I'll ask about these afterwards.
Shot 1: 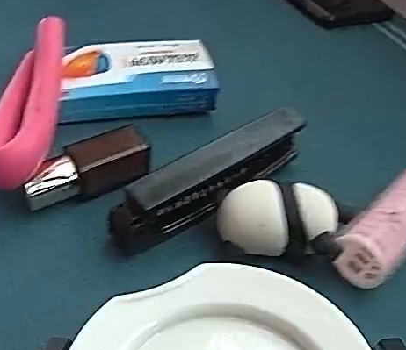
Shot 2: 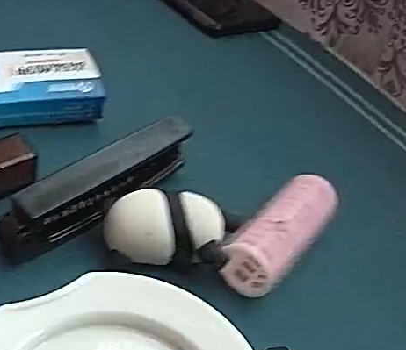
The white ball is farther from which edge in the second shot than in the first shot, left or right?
right
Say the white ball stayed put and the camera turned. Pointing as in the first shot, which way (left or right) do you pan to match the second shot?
right
